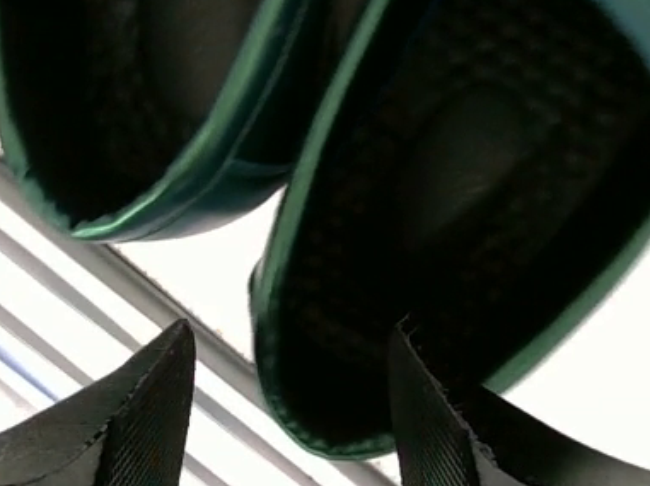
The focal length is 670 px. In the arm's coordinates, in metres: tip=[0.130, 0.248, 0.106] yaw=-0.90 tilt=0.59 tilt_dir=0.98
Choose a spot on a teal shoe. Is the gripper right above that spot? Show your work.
Teal shoe: pixel (577, 138)
Spot straight below the gripper: (289, 327)
Offset right in the image ≈ 0.068 m
Offset up in the image ≈ 0.036 m
Image right, in the arm's axes = (cos(yaw), sin(yaw)) = (cos(-0.90), sin(-0.90)) = (0.622, -0.783)
Image up, in the arm's axes = (-sin(yaw), cos(yaw)) = (0.783, 0.622)
Move = offset right * image right + offset up * image up = 0.068 * (0.622, -0.783) + 0.036 * (0.783, 0.622) = (0.070, -0.031) m
New position = tip + move = (0.130, 0.248) + (0.070, -0.031) = (0.200, 0.217) m
Distance to move = sqrt(0.070^2 + (-0.031)^2) = 0.077 m
Lined up (within 0.02 m)? 0.077 >= 0.02, so no
